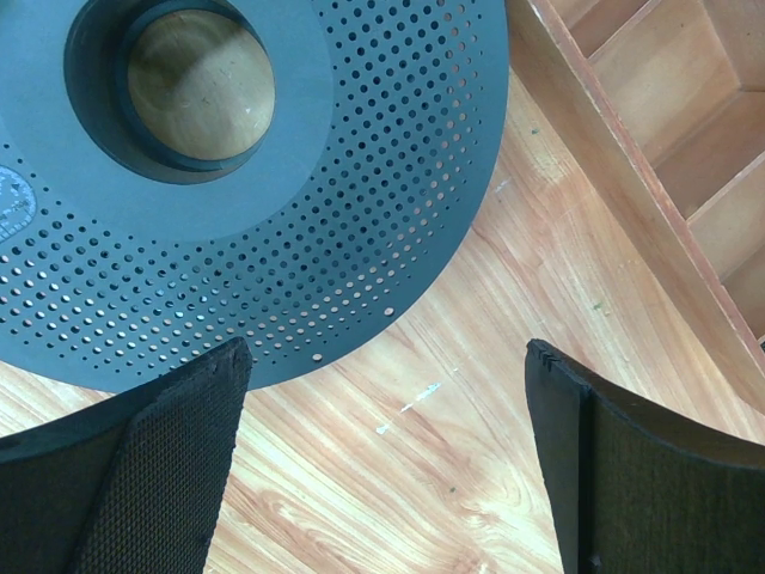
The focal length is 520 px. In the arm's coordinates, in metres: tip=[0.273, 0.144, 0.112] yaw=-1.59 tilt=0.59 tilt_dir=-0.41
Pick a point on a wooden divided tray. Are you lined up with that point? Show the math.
Wooden divided tray: pixel (686, 89)
Spot straight below the gripper: (369, 311)
Error right in the image ≈ 0.167 m
Error up in the image ≈ 0.077 m
Image right, in the arm's axes = (cos(yaw), sin(yaw)) = (cos(-1.59), sin(-1.59)) = (-0.019, -1.000)
Image up, in the arm's axes = (-sin(yaw), cos(yaw)) = (1.000, -0.019)
Move = error right × image right + error up × image up = 0.167 × (-0.019, -1.000) + 0.077 × (1.000, -0.019) = (0.074, -0.168) m
Goal = tip + move = (0.273, 0.144) + (0.074, -0.168) = (0.347, -0.024) m
Length of the move = √(0.074² + (-0.168)²) = 0.184 m
Lined up (within 0.02 m)? 0.184 ≥ 0.02, so no
